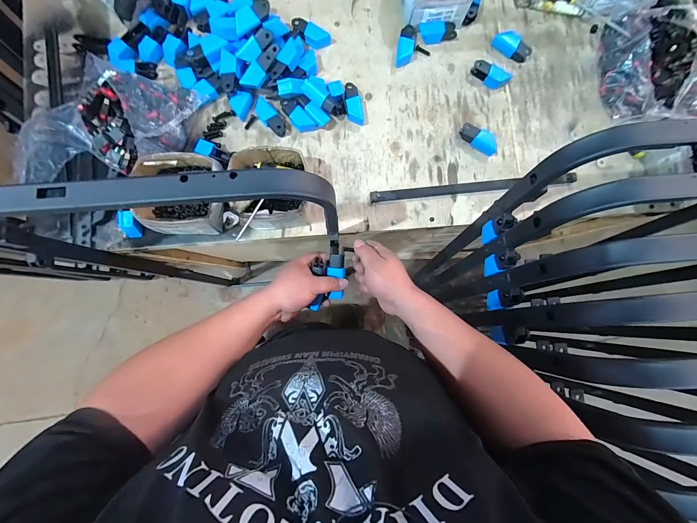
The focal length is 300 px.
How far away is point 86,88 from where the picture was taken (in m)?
0.571

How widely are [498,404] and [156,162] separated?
66.1cm

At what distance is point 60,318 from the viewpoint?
131.8cm

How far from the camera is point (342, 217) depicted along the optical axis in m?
0.638

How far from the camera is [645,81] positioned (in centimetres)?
70.3

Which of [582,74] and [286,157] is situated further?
[582,74]

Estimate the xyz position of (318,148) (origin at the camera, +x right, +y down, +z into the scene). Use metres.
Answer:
(-0.065, -0.247, 0.657)

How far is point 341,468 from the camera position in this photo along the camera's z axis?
0.725ft

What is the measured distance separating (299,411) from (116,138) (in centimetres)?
64.4

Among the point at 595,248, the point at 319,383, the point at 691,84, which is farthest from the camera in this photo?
the point at 691,84

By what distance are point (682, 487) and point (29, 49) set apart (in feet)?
5.206

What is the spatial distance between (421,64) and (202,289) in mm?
1183

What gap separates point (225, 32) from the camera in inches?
24.30

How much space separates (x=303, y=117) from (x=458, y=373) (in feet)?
1.858

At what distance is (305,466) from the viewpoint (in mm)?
217

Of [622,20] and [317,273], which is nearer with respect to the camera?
[317,273]

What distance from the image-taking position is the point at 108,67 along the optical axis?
1.883ft

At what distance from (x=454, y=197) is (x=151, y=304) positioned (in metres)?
1.336

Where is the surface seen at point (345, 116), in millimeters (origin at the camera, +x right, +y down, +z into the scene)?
(-7, -323, 669)

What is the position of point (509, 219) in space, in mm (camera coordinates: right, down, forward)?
(281, -74, 524)

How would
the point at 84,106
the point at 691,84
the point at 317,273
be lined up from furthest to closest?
the point at 691,84, the point at 84,106, the point at 317,273

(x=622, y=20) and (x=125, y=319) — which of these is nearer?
(x=622, y=20)

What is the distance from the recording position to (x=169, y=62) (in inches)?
25.32
